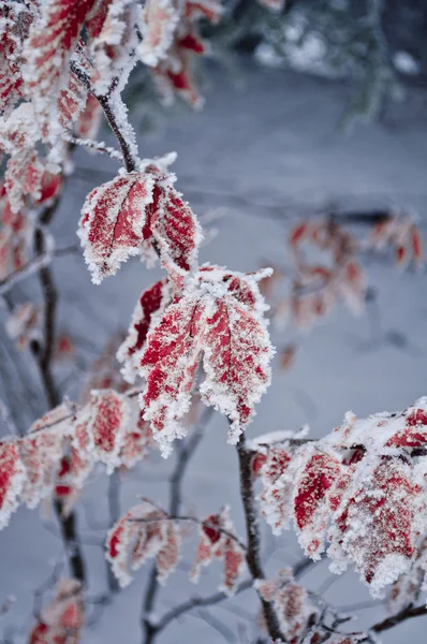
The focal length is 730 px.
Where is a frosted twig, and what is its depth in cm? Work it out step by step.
Location: (93, 146)
Endpoints: (62, 135), (122, 158)
Apparent span = sqrt((122 - 62)^2 + (158 - 135)^2) = 64 px
Actual span ≈ 2.6 cm
Distance from the camera = focal length * actual span / apparent span = 730 * 2.6 / 64 = 29.7 cm
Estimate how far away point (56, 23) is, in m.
0.23
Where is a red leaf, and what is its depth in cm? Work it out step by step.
Location: (172, 368)
Endpoints: (163, 454), (185, 296)
Apparent span = sqrt((185 - 163)^2 + (454 - 296)^2) = 160 px
Actual span ≈ 5.5 cm
Distance from the camera = focal length * actual span / apparent span = 730 * 5.5 / 160 = 25.1 cm
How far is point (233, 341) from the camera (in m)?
0.25
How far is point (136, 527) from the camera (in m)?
0.36
